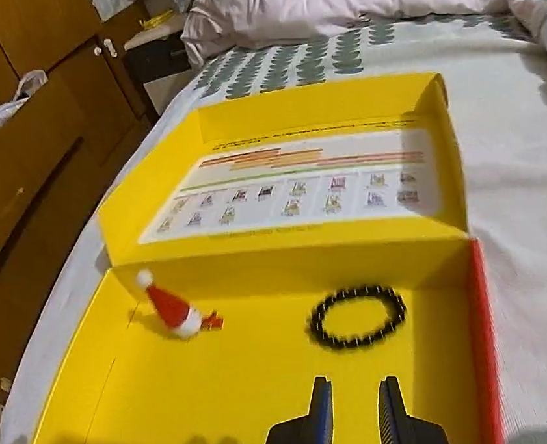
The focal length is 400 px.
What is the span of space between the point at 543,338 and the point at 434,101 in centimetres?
31.3

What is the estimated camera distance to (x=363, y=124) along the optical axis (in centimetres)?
46.7

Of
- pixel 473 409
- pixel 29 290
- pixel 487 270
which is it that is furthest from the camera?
pixel 29 290

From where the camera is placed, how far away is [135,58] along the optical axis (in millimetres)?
1486

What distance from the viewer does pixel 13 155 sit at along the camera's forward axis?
0.92 m

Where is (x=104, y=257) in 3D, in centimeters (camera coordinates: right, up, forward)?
(-20.9, -3.5, 46.4)

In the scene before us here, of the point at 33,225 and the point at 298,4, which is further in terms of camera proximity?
the point at 33,225

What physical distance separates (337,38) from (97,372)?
0.68 metres

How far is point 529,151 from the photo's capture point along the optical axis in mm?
352

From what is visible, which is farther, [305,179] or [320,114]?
[320,114]

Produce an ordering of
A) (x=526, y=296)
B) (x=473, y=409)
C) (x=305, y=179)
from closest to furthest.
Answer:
(x=473, y=409) → (x=526, y=296) → (x=305, y=179)

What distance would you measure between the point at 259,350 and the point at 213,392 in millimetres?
50

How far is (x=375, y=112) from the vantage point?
0.48 m

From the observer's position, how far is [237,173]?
0.45 meters

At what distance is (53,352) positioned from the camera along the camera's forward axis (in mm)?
390

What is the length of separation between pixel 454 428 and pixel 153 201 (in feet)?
1.21

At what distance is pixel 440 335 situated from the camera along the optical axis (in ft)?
0.86

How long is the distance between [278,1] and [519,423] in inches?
31.22

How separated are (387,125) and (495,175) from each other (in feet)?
0.49

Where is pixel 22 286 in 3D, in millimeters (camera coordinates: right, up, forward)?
(-711, -141, 960)

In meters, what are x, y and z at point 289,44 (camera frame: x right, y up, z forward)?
(0.019, 0.368, 0.777)

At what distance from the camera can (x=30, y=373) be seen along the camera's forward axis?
0.39 m

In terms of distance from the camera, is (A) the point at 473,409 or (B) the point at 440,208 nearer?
(A) the point at 473,409
